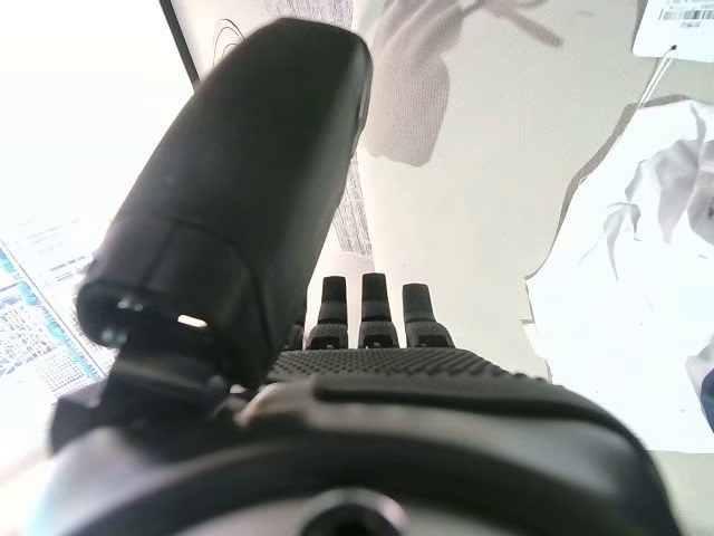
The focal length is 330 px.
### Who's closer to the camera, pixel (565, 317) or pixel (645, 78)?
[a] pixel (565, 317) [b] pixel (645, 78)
b

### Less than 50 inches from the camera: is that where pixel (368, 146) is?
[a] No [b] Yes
b

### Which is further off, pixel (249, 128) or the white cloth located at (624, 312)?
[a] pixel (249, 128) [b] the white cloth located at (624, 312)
b

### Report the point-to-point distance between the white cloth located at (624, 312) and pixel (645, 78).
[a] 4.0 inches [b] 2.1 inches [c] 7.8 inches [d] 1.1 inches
c

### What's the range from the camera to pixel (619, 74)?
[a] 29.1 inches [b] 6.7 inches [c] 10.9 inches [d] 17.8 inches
c

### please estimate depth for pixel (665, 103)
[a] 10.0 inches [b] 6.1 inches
a

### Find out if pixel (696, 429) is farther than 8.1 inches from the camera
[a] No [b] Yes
b

